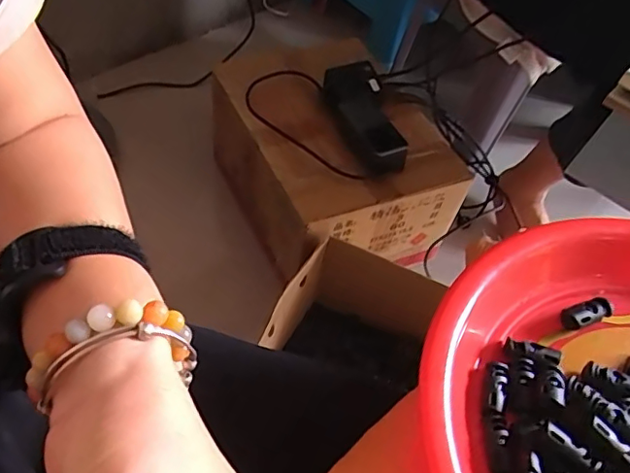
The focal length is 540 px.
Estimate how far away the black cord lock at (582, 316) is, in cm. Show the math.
Opposite edges: (560, 323), (610, 304)
True size ≈ 3.0 cm
Size in the image = sqrt((610 - 560)^2 + (323 - 304)^2) = 53 px
Distance = focal length * true size / size in the image = 540 * 3.0 / 53 = 30.6 cm
